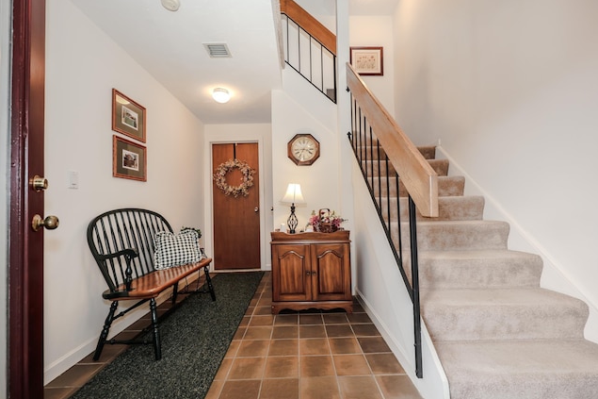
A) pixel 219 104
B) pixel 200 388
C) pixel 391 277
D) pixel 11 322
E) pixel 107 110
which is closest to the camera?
pixel 11 322

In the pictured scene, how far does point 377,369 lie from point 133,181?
2519 millimetres

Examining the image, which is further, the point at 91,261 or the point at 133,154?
the point at 133,154

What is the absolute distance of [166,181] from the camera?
10.4ft

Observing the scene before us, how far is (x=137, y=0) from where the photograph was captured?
1825 mm

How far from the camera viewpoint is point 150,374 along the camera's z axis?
1594 mm

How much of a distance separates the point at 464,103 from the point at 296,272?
2.20 m

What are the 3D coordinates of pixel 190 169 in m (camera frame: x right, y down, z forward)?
(-1.55, -0.43, 3.89)

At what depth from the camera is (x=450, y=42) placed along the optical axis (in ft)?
8.93

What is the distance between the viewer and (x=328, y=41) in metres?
3.59

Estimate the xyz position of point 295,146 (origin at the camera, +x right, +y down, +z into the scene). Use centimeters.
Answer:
(-5, -67, 342)

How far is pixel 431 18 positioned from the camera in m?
3.09

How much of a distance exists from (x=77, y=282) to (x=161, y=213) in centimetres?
127

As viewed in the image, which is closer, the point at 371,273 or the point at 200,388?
the point at 200,388

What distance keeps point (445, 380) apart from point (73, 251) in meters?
2.27

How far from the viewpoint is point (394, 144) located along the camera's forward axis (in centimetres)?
153

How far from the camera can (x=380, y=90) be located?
428cm

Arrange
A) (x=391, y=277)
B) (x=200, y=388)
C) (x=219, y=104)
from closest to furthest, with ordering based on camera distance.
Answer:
(x=200, y=388), (x=391, y=277), (x=219, y=104)

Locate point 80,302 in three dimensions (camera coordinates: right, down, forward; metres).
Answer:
(-1.49, 0.70, 1.84)

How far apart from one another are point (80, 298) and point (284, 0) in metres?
3.90

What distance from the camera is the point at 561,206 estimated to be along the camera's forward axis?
158 cm

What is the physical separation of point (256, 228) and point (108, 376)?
114 inches

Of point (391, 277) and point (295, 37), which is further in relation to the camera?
point (295, 37)
